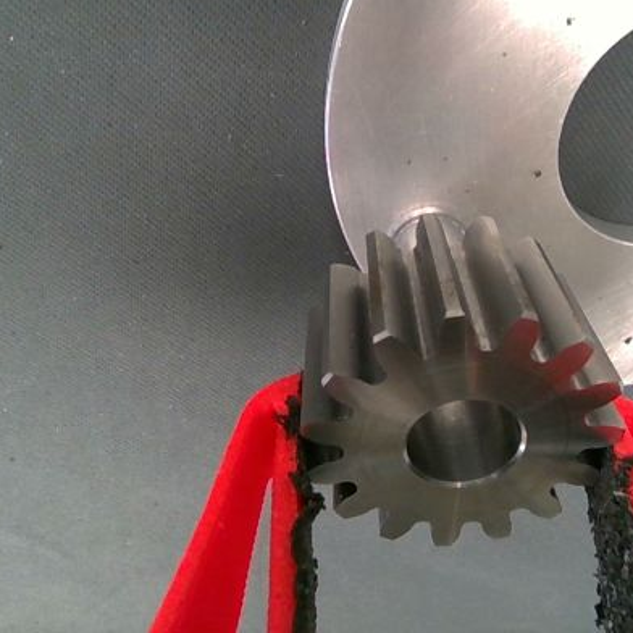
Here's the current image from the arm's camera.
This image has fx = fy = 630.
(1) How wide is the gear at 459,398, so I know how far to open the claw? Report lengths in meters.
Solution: 0.039 m
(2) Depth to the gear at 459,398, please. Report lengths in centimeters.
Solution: 7.7 cm
